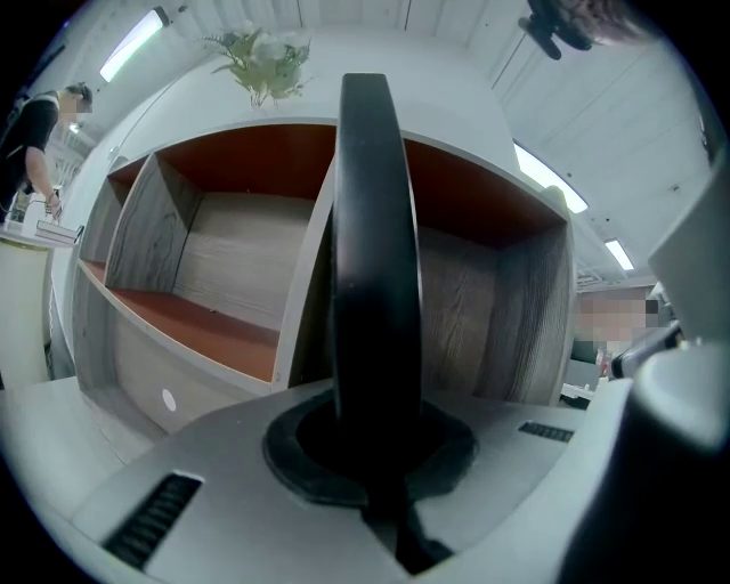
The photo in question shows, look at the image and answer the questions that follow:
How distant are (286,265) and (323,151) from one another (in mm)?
155

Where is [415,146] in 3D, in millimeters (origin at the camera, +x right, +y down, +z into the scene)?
(44, -125, 118)

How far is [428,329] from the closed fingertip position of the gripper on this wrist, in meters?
0.148

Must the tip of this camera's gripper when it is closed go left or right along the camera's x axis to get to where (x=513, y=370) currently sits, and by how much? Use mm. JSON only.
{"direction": "right", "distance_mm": 183}

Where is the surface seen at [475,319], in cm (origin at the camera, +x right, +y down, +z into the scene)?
(17.0, 4.3, 23.6)

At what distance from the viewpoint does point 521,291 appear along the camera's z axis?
0.610 feet

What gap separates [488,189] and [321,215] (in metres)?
0.167

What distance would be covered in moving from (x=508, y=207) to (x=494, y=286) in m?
0.137

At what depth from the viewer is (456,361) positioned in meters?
0.231

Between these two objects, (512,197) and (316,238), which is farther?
(512,197)

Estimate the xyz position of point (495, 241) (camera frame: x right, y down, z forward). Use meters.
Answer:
(0.202, -0.079, 0.223)

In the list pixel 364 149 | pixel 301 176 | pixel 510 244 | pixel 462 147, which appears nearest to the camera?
pixel 364 149

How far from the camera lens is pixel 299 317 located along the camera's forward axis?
0.099 metres

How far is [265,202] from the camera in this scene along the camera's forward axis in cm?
23.8

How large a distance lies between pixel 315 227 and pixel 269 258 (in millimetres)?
169

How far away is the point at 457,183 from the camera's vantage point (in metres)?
0.146

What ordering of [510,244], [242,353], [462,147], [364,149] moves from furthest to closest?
[462,147], [510,244], [242,353], [364,149]

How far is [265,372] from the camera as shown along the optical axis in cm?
10.6

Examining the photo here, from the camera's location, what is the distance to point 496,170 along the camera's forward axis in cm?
11.5

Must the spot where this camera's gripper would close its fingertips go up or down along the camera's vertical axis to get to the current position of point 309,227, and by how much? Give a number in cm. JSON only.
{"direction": "up", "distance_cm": 9.5}

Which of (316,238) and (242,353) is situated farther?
(242,353)

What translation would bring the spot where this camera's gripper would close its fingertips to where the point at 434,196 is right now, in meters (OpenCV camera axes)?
(0.073, -0.165, 0.067)

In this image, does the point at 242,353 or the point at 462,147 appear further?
the point at 462,147

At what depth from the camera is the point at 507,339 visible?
0.640 ft

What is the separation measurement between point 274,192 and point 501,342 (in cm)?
40.9

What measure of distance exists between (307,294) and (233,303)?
0.206 m

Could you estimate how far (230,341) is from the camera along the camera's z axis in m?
0.138
